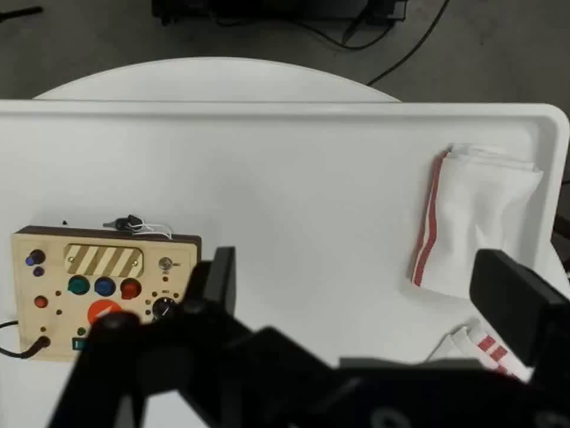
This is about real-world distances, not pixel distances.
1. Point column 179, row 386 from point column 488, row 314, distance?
Somewhere around 10.7 cm.
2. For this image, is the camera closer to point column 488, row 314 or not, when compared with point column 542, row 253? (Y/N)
Y
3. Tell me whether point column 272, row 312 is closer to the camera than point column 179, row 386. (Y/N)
N
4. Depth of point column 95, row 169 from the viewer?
47.0 cm.
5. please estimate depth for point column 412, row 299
51.5 cm or so.
